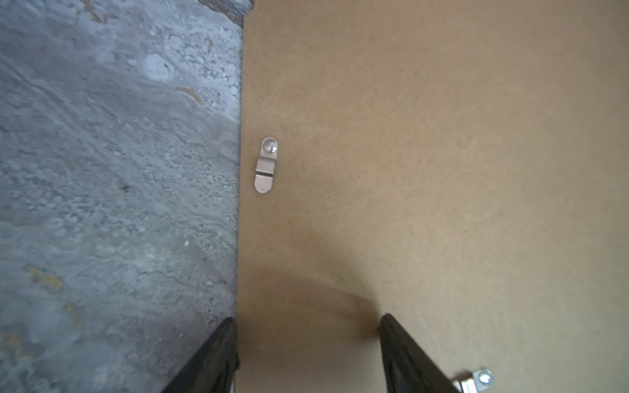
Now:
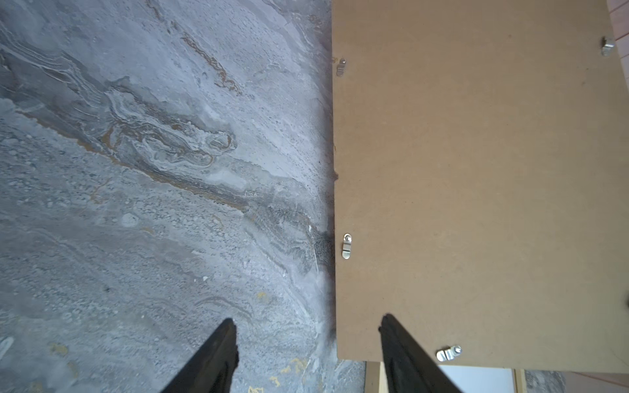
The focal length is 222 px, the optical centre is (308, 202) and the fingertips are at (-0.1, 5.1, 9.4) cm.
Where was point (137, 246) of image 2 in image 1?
[174, 119]
